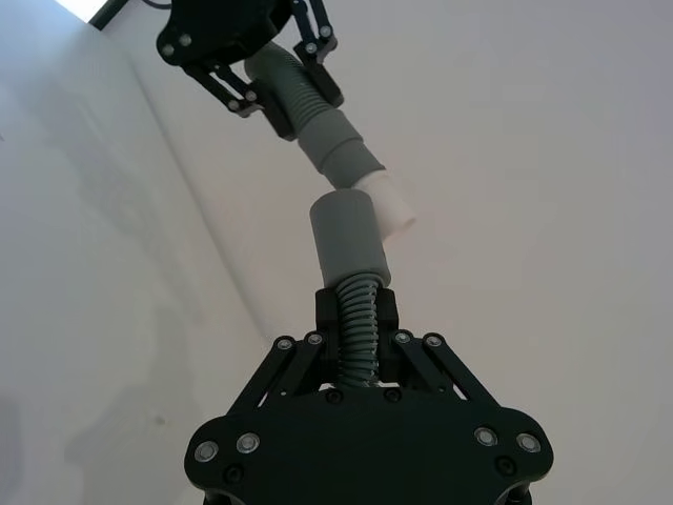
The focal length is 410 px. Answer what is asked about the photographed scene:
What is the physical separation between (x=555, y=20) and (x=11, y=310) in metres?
0.600

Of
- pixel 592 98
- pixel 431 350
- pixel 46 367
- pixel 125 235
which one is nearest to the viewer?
pixel 431 350

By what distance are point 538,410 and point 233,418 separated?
1.211 feet

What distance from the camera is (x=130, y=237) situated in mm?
358

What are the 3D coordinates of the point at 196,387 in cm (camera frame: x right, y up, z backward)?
(-10.9, -10.4, -31.5)

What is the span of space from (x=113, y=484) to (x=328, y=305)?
180 mm

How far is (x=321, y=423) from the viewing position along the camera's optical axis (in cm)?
11.3

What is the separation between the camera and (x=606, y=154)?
1.439 ft

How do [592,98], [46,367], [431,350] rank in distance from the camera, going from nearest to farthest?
[431,350] < [46,367] < [592,98]

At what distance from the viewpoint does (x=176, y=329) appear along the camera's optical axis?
334mm

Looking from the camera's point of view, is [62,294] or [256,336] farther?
[256,336]

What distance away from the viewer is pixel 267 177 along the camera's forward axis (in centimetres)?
54.5

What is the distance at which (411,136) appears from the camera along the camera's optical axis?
19.30 inches

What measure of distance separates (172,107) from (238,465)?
0.550 meters

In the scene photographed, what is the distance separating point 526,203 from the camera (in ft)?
1.447

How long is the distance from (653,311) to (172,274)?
17.65 inches

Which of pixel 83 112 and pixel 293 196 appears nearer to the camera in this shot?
pixel 83 112

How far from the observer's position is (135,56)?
561mm

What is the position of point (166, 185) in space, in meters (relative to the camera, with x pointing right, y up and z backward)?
(-0.186, 0.072, -0.446)

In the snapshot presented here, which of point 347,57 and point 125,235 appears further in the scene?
point 347,57

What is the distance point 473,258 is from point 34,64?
480mm

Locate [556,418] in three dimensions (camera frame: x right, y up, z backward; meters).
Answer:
(0.205, -0.156, -0.386)

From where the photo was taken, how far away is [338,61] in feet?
1.785
